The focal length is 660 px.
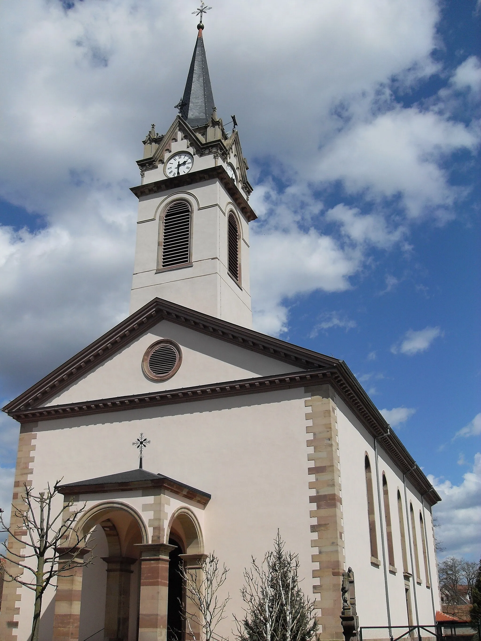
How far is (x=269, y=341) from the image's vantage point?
20.1 m

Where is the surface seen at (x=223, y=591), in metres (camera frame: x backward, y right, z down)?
(-18.25, -0.46, 7.52)

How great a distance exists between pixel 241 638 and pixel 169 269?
15029 mm

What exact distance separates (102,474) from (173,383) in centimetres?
369

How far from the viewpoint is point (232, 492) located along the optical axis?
19.2m

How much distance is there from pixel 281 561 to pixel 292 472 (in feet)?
9.25

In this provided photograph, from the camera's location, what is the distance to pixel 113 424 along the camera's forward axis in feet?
71.8

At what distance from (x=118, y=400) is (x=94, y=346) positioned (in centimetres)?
234

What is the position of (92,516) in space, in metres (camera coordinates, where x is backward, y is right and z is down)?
(-17.78, -4.00, 5.29)

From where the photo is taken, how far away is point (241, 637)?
1525 centimetres

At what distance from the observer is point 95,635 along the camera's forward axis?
19.6 meters

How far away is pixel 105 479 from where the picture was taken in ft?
60.4

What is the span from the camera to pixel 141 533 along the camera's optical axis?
57.5ft

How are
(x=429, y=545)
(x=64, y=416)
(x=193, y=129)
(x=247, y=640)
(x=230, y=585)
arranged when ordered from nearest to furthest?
1. (x=247, y=640)
2. (x=230, y=585)
3. (x=64, y=416)
4. (x=193, y=129)
5. (x=429, y=545)

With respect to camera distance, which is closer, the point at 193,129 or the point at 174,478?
the point at 174,478

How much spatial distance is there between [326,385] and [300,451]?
204 centimetres

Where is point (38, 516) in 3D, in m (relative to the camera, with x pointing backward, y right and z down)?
(-21.95, -6.73, 6.54)

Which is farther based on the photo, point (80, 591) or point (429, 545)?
point (429, 545)

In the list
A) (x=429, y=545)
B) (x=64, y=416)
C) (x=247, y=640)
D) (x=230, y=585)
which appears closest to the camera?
(x=247, y=640)

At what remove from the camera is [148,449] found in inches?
824

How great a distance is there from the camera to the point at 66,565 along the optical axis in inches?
570

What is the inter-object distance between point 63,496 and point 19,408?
413 cm
